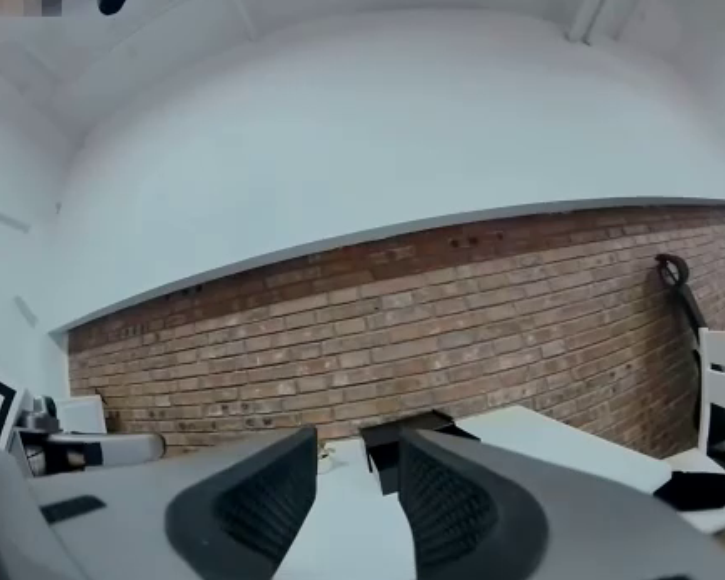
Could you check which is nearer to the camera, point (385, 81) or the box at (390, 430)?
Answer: the box at (390, 430)
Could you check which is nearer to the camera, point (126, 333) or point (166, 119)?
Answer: point (126, 333)
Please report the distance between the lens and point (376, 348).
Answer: 85.8 cm
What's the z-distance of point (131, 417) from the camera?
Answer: 87.1 cm
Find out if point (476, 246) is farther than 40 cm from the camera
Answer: yes
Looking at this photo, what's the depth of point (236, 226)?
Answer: 87.5 cm
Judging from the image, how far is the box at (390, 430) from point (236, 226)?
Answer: 86.9 cm
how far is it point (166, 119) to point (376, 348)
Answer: 176.9 cm
